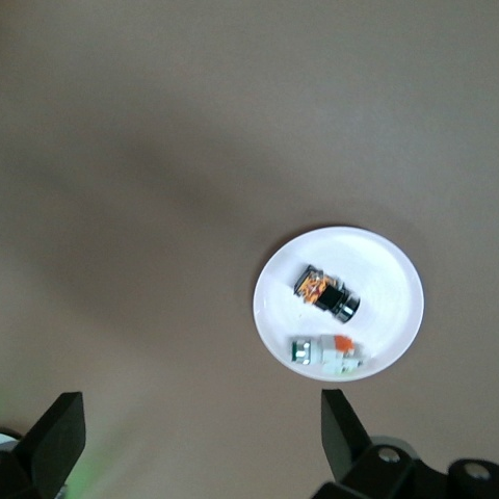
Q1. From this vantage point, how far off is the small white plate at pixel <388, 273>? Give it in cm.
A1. 43.9

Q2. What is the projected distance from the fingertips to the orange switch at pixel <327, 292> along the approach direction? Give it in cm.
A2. 26.3

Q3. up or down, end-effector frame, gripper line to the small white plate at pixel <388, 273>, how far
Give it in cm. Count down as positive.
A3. -0.3

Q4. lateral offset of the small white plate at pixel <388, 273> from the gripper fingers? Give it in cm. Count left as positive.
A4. -18.7

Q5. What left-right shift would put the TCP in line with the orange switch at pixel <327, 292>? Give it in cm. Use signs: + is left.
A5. -11.8

